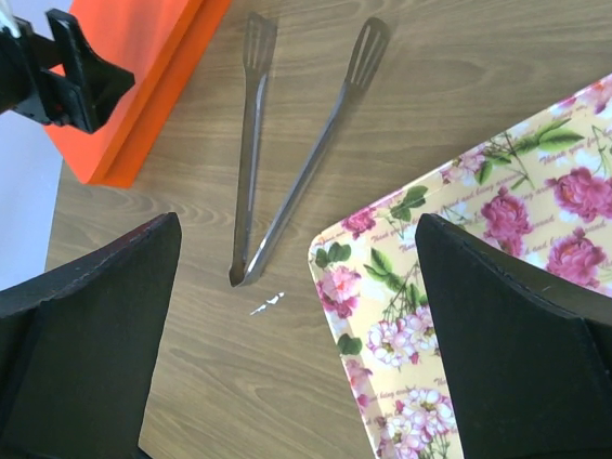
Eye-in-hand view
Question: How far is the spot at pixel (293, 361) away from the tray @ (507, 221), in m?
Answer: Roughly 0.222 m in a straight line.

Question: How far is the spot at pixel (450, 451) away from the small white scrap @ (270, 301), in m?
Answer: Roughly 0.200 m in a straight line.

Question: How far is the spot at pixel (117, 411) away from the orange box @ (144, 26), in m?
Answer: Roughly 0.496 m in a straight line.

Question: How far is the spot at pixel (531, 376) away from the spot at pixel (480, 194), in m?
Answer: Roughly 0.260 m in a straight line.

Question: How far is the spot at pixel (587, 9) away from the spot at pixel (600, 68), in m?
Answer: Roughly 0.047 m in a straight line.

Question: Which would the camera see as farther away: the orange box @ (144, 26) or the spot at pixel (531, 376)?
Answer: The orange box @ (144, 26) sits farther back.

